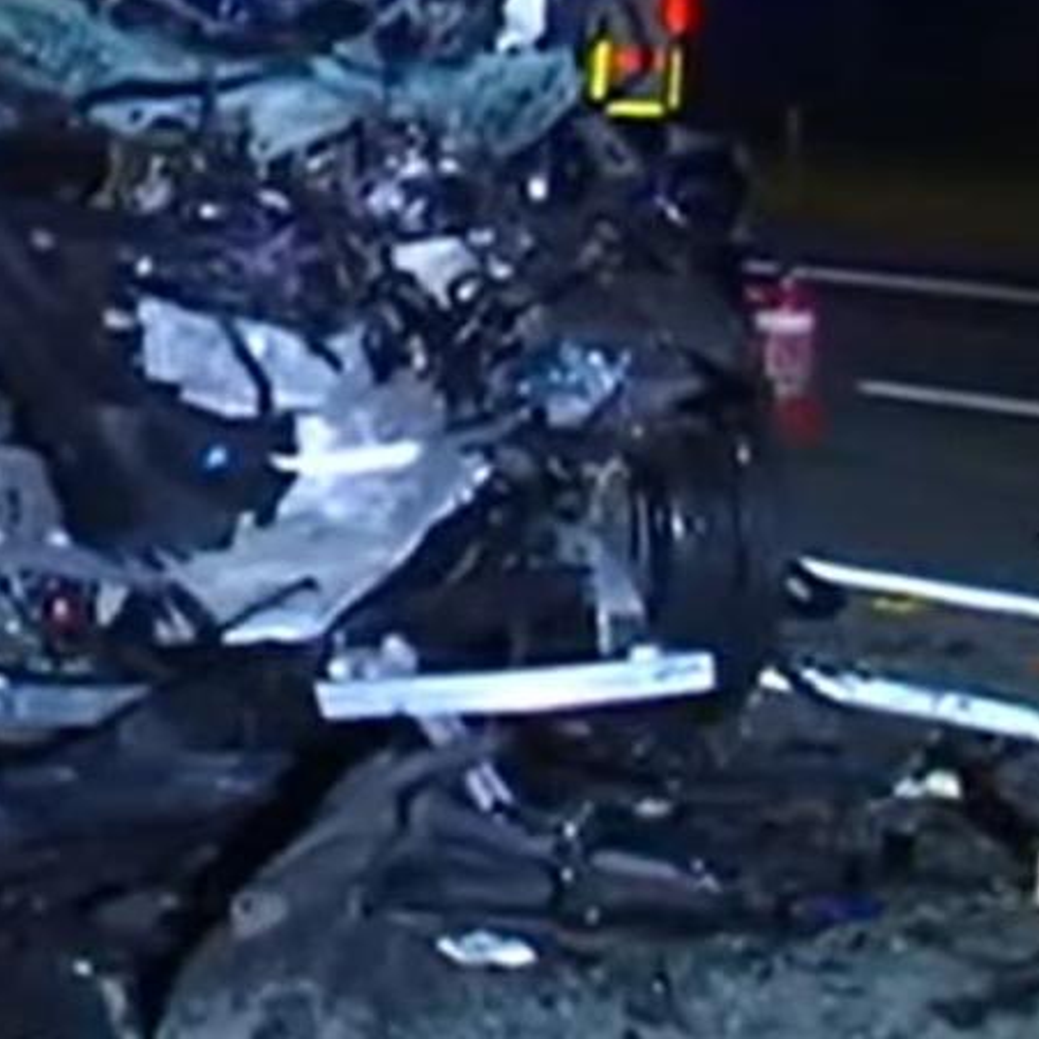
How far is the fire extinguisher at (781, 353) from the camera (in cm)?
803.9
